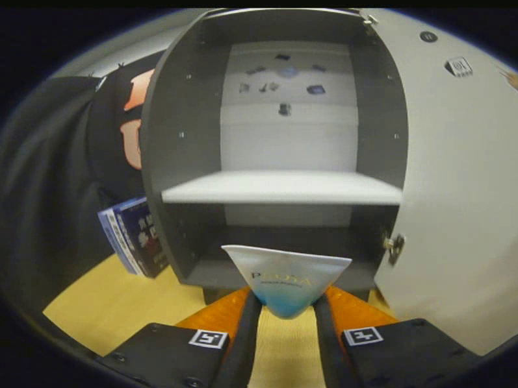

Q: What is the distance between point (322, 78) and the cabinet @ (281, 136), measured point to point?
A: 23.5 cm
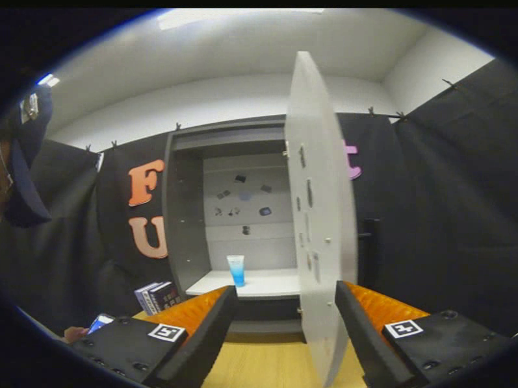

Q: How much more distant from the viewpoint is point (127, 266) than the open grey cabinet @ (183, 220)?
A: 41.0 cm
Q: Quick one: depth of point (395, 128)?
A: 108.6 cm
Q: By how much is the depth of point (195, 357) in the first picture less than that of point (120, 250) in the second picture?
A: 105.5 cm
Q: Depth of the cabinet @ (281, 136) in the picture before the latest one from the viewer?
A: 56.3 cm
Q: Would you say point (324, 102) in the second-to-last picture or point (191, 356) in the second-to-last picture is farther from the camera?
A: point (324, 102) in the second-to-last picture
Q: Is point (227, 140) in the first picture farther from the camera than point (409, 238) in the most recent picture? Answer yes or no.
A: no
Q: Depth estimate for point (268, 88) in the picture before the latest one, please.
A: 52.9 cm
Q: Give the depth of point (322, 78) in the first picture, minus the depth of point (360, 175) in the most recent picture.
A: -54.0 cm
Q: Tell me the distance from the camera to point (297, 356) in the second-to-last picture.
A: 25.3 cm
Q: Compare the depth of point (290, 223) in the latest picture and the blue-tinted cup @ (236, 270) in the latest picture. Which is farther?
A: point (290, 223) in the latest picture
